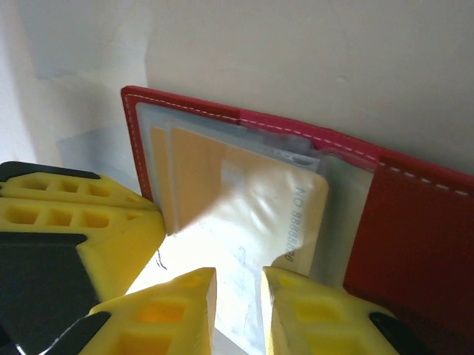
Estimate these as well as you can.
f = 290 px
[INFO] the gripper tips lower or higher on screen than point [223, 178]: lower
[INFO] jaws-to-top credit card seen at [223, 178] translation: 5 mm to the left / 31 mm up / 12 mm forward
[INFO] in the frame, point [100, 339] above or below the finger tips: below
